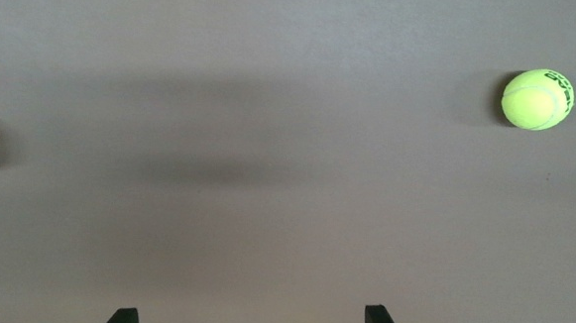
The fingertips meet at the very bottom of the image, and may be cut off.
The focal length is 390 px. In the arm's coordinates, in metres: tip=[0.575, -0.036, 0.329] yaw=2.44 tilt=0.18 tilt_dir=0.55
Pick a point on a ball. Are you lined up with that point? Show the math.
Ball: at (538, 98)
Where the gripper would land: (281, 145)
Error right in the picture: about 0.270 m
Error up in the picture: about 0.063 m
Picture right, in the arm's axes = (cos(yaw), sin(yaw)) = (cos(2.44), sin(2.44)) = (-0.764, 0.645)
Picture up, in the arm's axes = (-sin(yaw), cos(yaw)) = (-0.645, -0.764)
Move = error right * picture right + error up * picture up = 0.270 * (-0.764, 0.645) + 0.063 * (-0.645, -0.764) = (-0.247, 0.126) m
Goal = tip + move = (0.575, -0.036) + (-0.247, 0.126) = (0.328, 0.090) m
Distance to move = sqrt((-0.247)^2 + 0.126^2) = 0.277 m
Lined up (within 0.02 m)? 0.277 >= 0.02, so no
